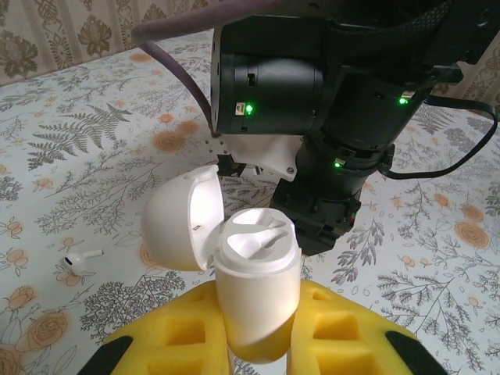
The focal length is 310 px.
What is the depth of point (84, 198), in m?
0.330
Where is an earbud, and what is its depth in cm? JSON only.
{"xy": [73, 262], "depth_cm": 26.5}
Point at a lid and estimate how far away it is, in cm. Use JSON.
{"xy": [183, 215], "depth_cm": 6.2}
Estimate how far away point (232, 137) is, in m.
0.252
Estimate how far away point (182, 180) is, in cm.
7.1
